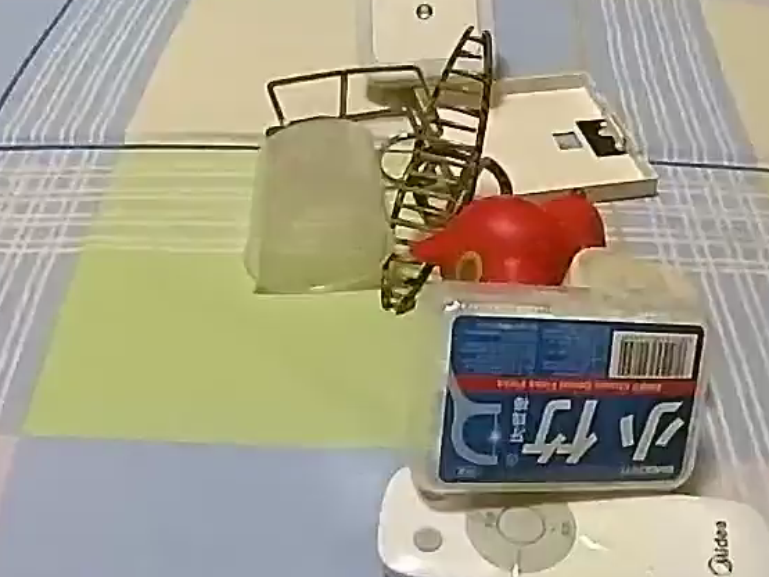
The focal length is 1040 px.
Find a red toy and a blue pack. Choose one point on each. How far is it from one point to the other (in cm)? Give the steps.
Red toy: at (505, 235), depth ≈ 35.0 cm
Blue pack: at (574, 391), depth ≈ 29.2 cm
Difference across the image ≈ 5.8 cm
Depth difference = 35.0 - 29.2 = 5.8 cm
Total distance = sqrt(difference across the image^2 + depth difference^2) = sqrt(5.8^2 + 5.8^2) = 8.2 cm
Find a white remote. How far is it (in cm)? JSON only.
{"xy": [628, 554], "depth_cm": 29.8}
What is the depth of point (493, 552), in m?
0.293
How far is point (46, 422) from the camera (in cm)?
32.4
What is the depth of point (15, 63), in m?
0.471
